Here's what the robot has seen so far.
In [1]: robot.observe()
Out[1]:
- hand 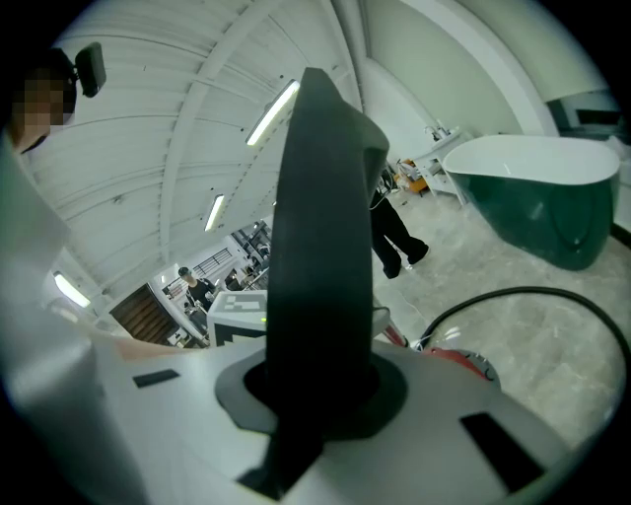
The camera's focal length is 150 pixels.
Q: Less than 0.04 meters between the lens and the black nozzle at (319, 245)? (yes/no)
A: No.
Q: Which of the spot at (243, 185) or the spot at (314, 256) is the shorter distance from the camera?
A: The spot at (314, 256).
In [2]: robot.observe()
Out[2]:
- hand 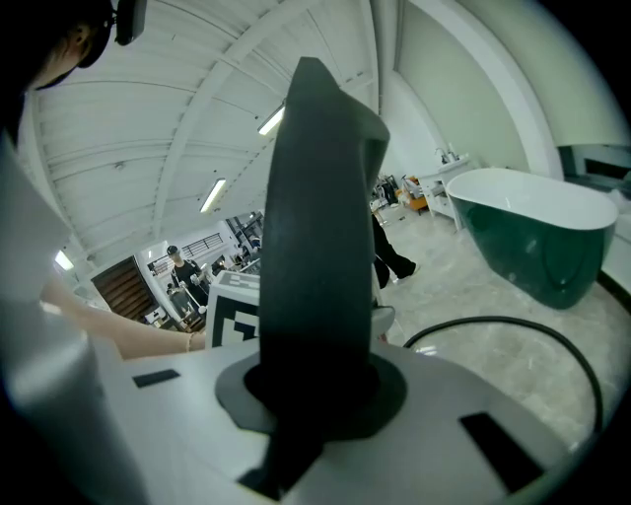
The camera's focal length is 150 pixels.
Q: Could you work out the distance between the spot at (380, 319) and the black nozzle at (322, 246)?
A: 0.13 meters.
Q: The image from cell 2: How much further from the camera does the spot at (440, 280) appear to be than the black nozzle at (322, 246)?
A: 0.98 meters.
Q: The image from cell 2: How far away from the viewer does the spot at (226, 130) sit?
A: 1.71 meters.
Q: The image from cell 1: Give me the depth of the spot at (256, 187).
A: 3.93 meters.
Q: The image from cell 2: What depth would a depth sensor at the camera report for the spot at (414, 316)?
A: 0.93 meters.
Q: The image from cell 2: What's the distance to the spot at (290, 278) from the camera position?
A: 0.06 meters.
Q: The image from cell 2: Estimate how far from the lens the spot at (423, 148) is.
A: 2.03 meters.
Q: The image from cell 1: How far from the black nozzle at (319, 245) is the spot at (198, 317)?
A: 4.31 meters.
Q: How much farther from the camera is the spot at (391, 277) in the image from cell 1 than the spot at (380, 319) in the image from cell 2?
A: 1.26 meters.
